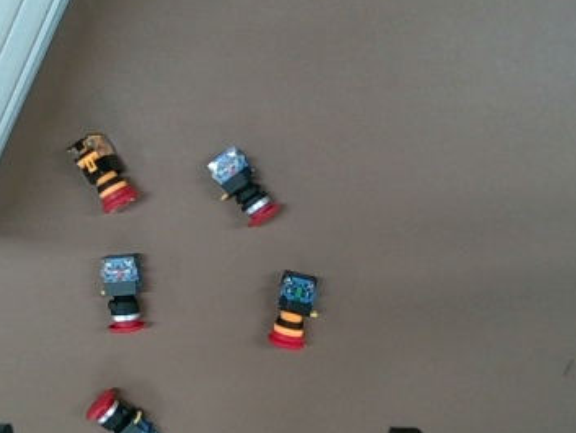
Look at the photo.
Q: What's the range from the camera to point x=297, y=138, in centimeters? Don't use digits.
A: sixty-five centimetres
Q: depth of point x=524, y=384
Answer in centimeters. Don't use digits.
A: sixty-nine centimetres
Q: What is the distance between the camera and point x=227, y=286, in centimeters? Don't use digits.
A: sixty-six centimetres
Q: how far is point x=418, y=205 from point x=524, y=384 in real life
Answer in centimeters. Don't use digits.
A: twenty-three centimetres
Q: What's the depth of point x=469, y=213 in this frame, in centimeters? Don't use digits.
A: sixty-seven centimetres
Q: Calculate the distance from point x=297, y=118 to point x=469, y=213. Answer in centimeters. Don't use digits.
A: twenty centimetres
